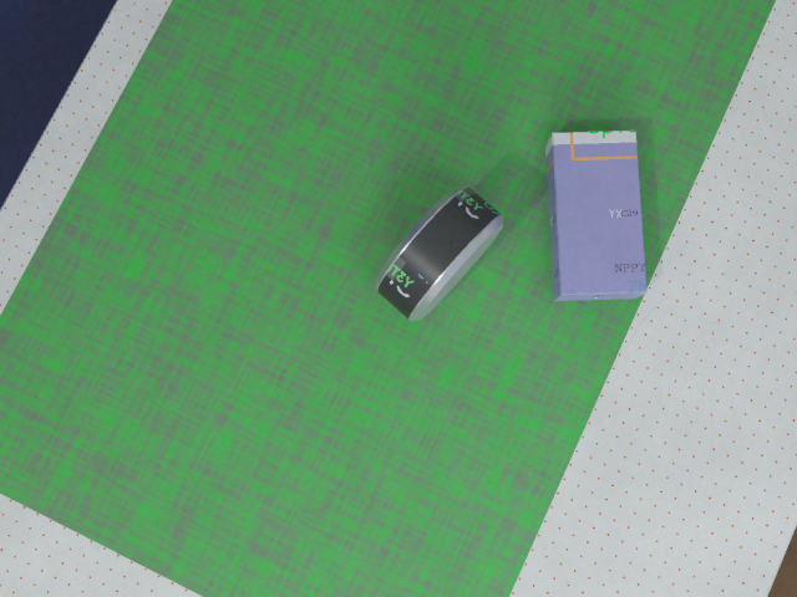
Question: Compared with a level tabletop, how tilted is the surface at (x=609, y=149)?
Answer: 0 deg

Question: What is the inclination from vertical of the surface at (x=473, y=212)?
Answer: 51 deg

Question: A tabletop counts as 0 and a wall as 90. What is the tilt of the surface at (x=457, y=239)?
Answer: 8 deg

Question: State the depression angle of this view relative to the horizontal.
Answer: 82 deg

